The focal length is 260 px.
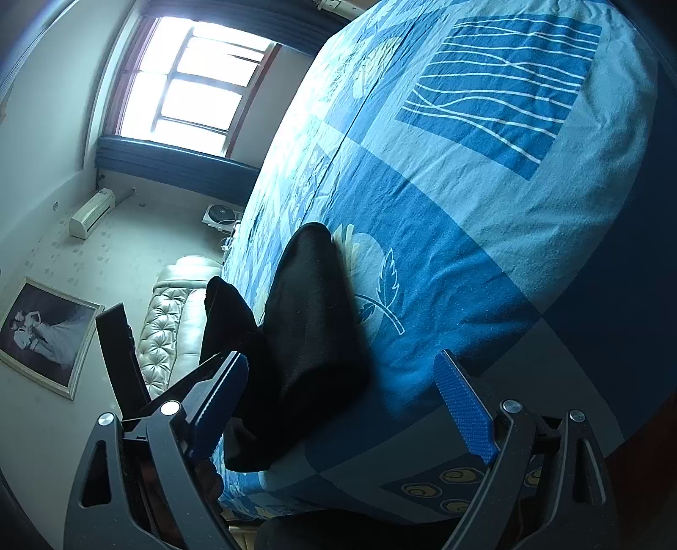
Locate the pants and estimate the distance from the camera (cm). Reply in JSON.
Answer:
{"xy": [313, 321], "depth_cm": 17.5}

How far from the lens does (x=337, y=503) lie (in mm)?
205

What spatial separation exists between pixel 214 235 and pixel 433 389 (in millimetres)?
2947

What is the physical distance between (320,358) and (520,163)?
15.1 centimetres

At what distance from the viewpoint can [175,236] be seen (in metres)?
2.326

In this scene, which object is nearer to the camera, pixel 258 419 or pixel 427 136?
pixel 427 136

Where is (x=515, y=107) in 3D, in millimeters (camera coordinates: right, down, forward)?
(90, -92, 89)

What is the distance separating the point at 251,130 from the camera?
2481 millimetres

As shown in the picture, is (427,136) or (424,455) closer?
(424,455)

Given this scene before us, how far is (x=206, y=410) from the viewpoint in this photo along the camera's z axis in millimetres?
73

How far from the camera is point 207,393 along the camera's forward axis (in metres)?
0.081

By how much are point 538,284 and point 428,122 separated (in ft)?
0.454

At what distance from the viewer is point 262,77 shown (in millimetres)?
2091

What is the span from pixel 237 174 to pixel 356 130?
288.8 centimetres

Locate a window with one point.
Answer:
(185, 93)

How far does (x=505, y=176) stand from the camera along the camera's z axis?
0.315ft

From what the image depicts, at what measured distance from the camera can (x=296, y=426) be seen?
0.635 feet

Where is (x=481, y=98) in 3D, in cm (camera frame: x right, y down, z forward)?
(8.4, -11.2, 11.0)

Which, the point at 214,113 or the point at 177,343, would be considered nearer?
the point at 177,343
